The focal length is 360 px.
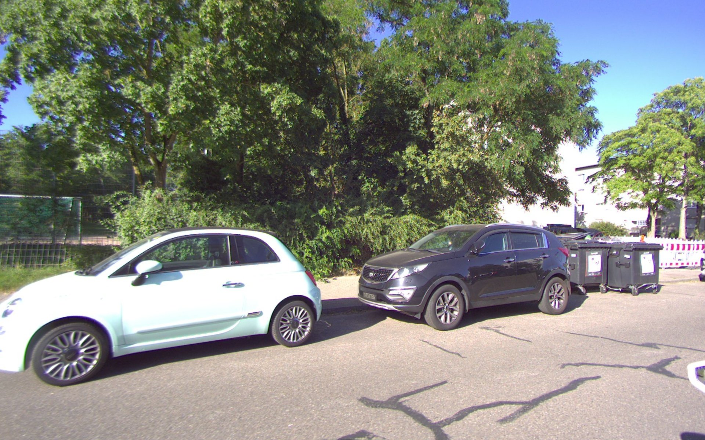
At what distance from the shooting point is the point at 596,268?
9.34 m

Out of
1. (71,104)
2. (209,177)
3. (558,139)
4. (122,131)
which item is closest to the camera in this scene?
(71,104)

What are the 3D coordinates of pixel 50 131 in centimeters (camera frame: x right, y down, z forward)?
(-770, -221, 914)

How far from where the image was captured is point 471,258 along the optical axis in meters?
5.88

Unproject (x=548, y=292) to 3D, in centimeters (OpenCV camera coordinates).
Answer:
(355, 123, 664)

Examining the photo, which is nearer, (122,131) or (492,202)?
(122,131)

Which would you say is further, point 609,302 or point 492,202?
point 492,202

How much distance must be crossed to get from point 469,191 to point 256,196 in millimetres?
6864

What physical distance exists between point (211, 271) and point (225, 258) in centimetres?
23

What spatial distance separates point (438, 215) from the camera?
11.9 meters

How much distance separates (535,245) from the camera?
265 inches

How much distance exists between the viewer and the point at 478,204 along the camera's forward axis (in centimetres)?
1223

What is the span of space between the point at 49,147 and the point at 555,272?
38.6 feet

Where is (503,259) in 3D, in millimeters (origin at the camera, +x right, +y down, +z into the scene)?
(2530, 597, 6175)

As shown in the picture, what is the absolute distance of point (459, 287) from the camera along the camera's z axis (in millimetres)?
5749

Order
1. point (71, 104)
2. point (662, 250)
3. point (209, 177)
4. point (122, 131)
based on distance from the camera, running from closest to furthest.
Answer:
1. point (71, 104)
2. point (122, 131)
3. point (209, 177)
4. point (662, 250)

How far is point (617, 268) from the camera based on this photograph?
8929 mm

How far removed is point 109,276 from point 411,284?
12.4 ft

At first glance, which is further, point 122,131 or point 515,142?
point 515,142

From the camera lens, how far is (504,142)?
1180 centimetres

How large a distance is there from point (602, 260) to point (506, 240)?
196 inches

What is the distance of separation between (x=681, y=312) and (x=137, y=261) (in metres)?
8.97

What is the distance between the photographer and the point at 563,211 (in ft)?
111
